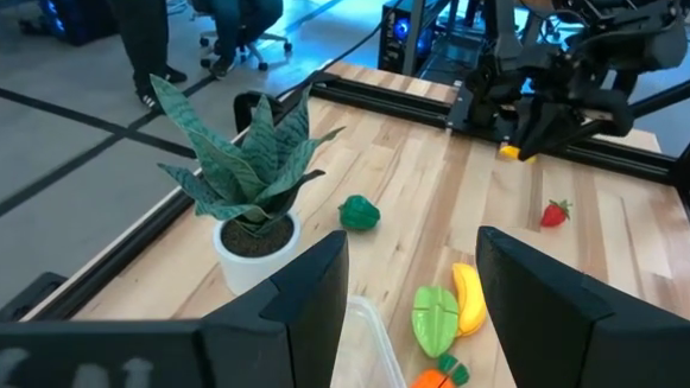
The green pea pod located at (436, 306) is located 33.9 cm from the end effector's fingertips.
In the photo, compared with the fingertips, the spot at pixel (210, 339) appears lower.
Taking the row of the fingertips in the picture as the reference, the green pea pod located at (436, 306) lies below it.
